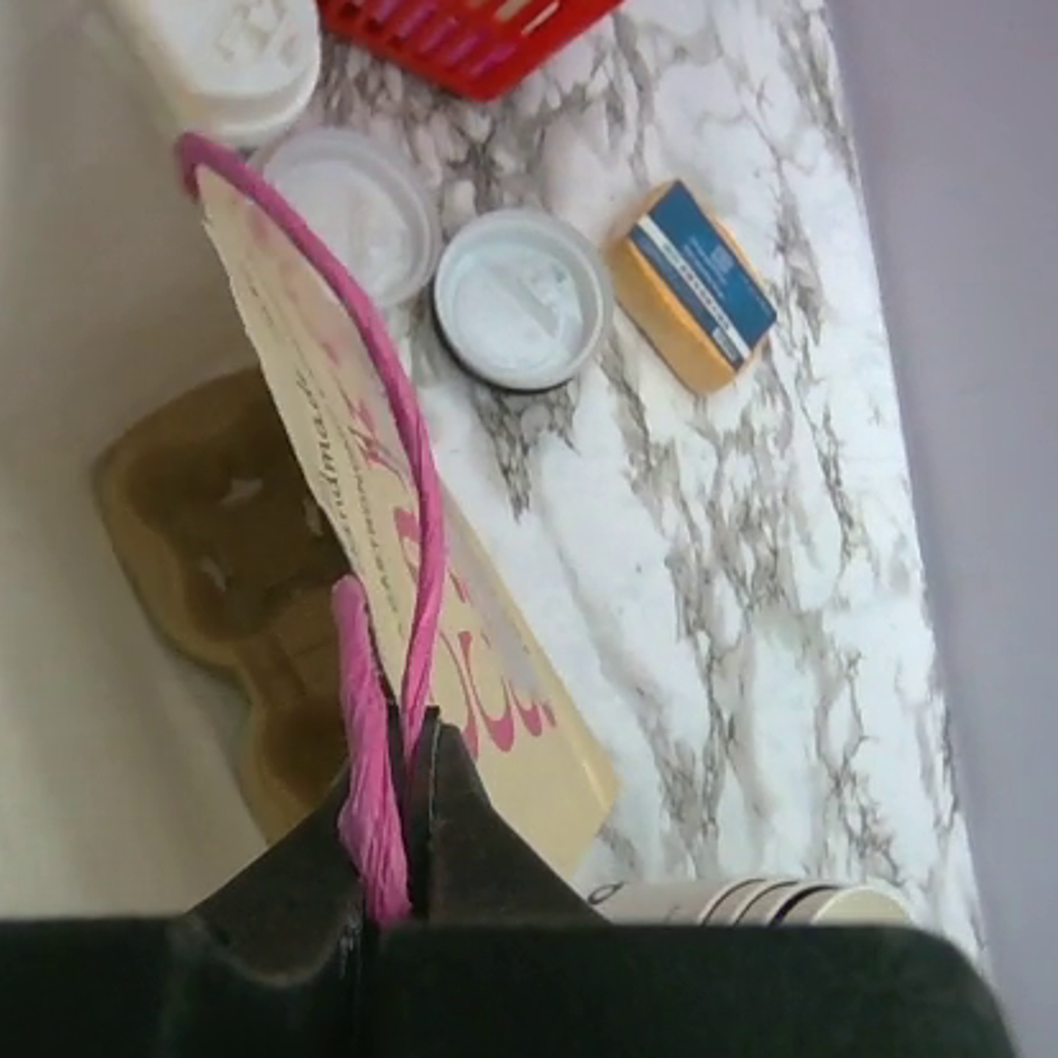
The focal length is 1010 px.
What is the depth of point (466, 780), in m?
0.120
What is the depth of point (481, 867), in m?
0.092
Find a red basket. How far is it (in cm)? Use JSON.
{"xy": [476, 49], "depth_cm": 49.7}
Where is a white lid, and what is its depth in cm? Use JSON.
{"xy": [520, 292], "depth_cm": 51.7}
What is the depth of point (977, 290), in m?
0.650
